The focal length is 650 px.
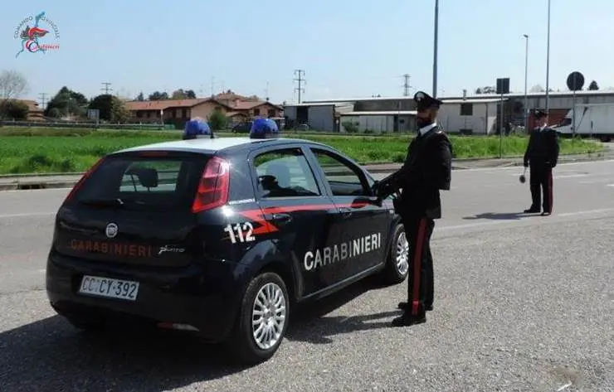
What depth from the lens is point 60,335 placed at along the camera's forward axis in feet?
16.3

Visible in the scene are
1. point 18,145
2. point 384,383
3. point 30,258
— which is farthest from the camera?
point 18,145

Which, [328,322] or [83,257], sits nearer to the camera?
[83,257]

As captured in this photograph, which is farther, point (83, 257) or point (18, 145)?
point (18, 145)

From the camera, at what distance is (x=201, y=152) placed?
448 centimetres

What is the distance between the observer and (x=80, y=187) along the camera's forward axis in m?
4.71

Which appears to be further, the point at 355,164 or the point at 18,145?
the point at 18,145

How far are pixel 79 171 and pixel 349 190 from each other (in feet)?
56.8

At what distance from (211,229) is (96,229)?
833 mm

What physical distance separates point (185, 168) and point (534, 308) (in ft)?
11.1

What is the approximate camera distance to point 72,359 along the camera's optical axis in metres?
4.46

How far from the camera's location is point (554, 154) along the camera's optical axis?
40.3 ft

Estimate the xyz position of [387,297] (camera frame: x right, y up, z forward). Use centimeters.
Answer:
(77, -96, 621)

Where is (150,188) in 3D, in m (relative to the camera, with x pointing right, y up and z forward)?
(-1.10, 0.05, 4.59)

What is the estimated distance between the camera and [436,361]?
4.48 metres

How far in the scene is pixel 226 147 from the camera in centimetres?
463

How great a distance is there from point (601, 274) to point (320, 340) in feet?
12.6

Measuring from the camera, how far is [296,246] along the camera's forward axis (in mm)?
4738

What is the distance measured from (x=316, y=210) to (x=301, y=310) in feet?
3.86

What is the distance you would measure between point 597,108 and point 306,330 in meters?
64.5

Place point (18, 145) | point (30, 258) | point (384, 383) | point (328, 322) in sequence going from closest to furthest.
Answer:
point (384, 383) → point (328, 322) → point (30, 258) → point (18, 145)

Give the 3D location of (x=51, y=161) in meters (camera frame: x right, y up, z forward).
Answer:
(-8.54, 1.17, 21.86)

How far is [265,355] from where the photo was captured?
14.6 ft
